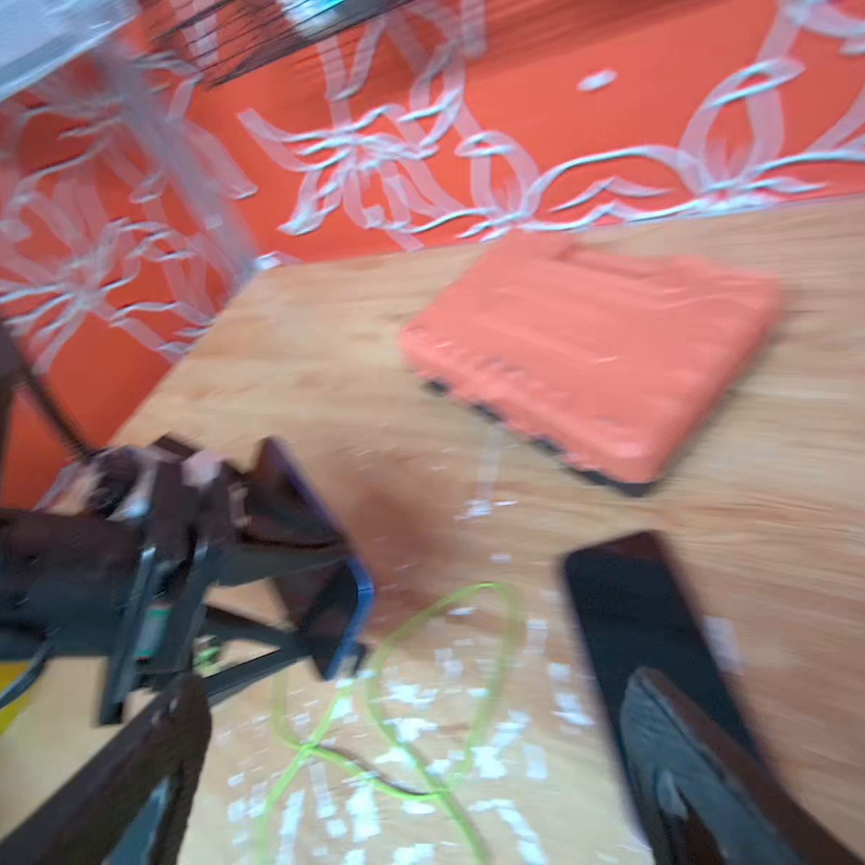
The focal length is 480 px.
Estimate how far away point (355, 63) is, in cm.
57.3
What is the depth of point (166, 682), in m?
0.223
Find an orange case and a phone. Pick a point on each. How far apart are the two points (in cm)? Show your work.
Orange case: at (599, 347), depth ≈ 36.6 cm
Phone: at (628, 592), depth ≈ 30.2 cm
Gap in the image plane ≈ 15.3 cm
Depth gap = 36.6 - 30.2 = 6.4 cm
Total distance = √(gap in the image plane² + depth gap²) = √(15.3² + 6.4²) = 16.6 cm
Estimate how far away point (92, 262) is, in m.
0.676
